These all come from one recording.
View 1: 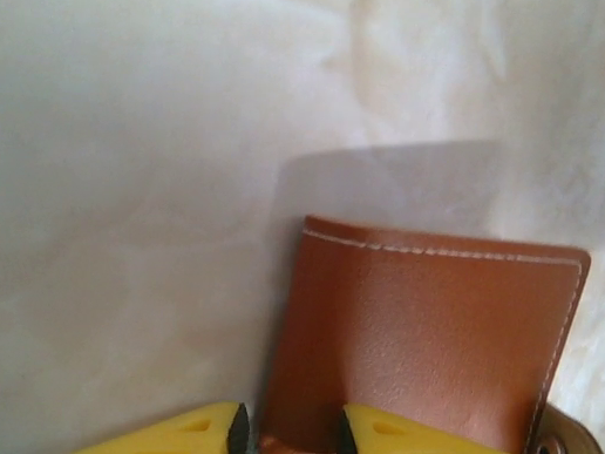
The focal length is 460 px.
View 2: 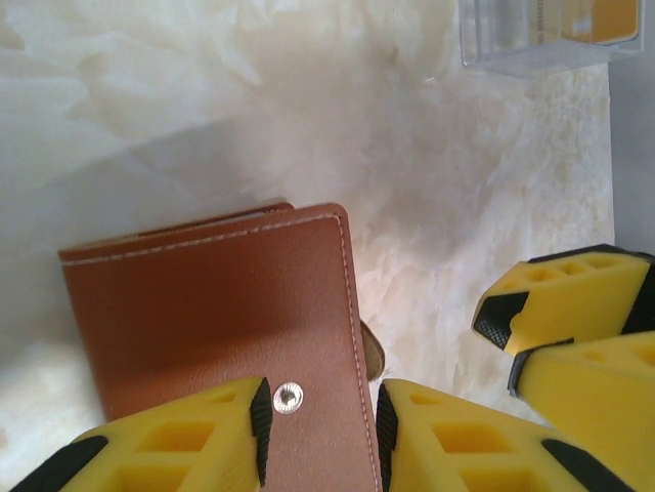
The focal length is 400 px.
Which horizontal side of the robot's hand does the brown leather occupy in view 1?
right
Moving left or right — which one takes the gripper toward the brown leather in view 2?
left
